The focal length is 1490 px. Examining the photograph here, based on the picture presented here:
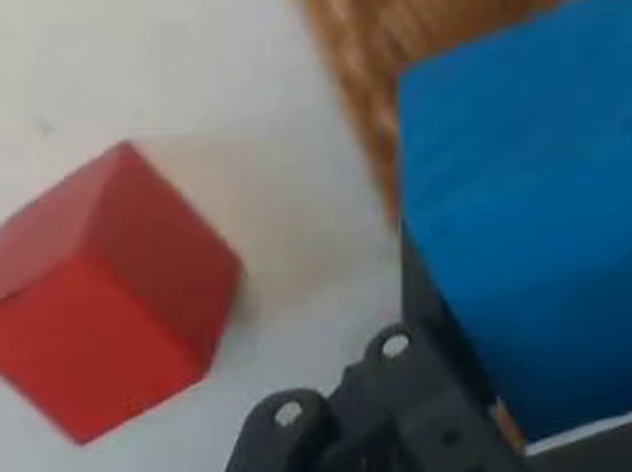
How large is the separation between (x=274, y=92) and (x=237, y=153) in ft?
0.073

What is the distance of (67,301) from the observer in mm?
377

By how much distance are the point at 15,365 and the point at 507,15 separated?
0.505 feet

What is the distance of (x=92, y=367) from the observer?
1.278 feet

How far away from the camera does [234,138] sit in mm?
403

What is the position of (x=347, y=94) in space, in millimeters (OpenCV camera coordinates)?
(7, -30, 320)

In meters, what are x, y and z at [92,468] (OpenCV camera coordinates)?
(-0.072, 0.075, 0.485)

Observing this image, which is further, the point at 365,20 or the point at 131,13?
the point at 131,13

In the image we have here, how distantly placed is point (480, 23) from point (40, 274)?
0.123 meters

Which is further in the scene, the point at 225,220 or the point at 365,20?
the point at 225,220

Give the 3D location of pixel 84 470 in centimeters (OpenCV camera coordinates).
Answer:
(-7.5, 7.6, 48.6)

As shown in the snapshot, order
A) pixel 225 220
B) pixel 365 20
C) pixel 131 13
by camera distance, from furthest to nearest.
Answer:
pixel 225 220
pixel 131 13
pixel 365 20

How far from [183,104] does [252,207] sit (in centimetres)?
3.5

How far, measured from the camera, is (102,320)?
1.246 ft

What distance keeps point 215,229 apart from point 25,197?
0.052 m

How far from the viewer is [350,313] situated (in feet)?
1.417

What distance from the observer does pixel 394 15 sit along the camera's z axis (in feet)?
1.050

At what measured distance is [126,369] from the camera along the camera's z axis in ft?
1.275

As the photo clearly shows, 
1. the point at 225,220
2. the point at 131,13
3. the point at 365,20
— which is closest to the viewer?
the point at 365,20

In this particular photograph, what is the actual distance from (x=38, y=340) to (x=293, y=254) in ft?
0.253

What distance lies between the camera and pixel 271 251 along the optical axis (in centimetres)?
42.3

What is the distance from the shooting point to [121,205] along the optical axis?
39.2cm
